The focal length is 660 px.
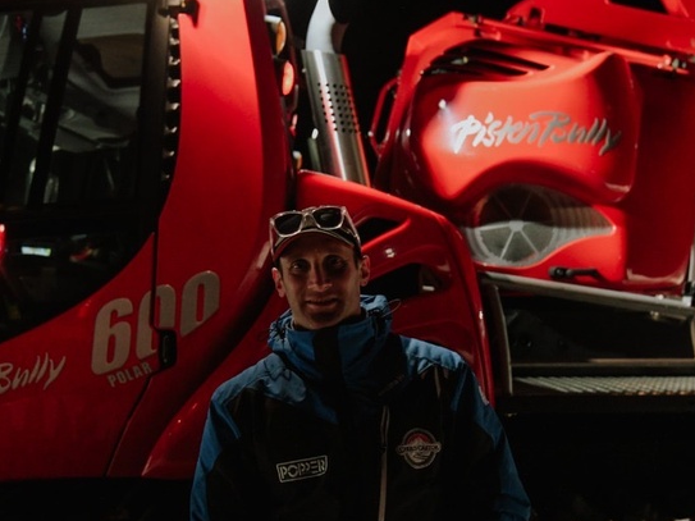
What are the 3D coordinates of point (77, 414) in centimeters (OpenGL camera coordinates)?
(-95, -54, -227)

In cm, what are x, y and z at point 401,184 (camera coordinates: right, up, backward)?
(31, 43, -386)

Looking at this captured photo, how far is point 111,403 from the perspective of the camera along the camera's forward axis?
2.29 meters

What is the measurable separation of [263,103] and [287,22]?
0.71 metres

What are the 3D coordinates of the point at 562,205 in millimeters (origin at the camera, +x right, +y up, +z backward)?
(1157, 295, -3633)

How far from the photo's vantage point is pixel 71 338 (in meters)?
2.28

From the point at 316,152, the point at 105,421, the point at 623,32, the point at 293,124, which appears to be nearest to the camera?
the point at 105,421

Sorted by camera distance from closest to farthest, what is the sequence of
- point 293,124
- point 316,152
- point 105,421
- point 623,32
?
point 105,421
point 293,124
point 316,152
point 623,32

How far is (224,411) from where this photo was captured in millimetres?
1366

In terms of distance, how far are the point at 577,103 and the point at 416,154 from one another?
874 mm

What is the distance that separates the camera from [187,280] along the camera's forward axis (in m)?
2.33

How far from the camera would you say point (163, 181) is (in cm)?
239

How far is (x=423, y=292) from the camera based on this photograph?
252cm

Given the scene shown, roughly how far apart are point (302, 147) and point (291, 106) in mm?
698

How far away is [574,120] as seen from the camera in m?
3.44

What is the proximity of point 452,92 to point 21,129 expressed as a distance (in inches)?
88.2

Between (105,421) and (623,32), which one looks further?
(623,32)

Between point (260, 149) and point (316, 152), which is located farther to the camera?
point (316, 152)

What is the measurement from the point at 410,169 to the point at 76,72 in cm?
191

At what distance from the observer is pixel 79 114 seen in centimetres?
251

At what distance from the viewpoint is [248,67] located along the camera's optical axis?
2528mm

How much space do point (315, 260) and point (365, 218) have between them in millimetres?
1166

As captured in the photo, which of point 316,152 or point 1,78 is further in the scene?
point 316,152
